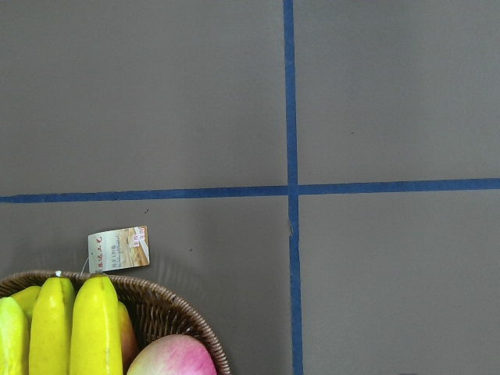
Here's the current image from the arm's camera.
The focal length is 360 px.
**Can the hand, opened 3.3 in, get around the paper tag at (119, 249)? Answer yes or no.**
Yes.

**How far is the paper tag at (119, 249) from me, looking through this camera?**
About 38.8 cm.

